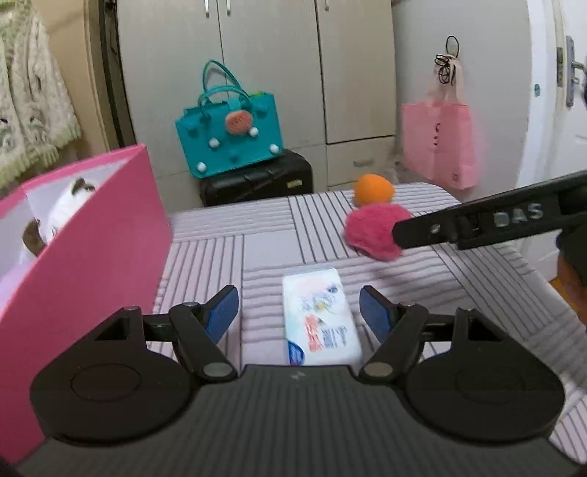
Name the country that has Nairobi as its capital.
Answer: Nairobi is the capital of Kenya.
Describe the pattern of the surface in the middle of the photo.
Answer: striped
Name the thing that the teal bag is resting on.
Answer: a black case
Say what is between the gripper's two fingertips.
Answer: a small white packet
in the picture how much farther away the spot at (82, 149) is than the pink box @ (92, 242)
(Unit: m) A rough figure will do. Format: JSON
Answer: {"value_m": 0.70}
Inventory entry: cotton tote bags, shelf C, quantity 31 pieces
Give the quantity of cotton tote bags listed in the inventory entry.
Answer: 31 pieces
